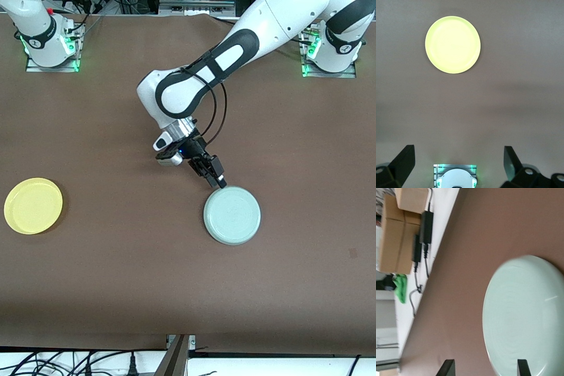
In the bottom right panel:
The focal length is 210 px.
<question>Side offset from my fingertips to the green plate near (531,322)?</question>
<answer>1.9 in right.</answer>
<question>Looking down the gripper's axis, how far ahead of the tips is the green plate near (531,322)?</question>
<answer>3.0 in.</answer>
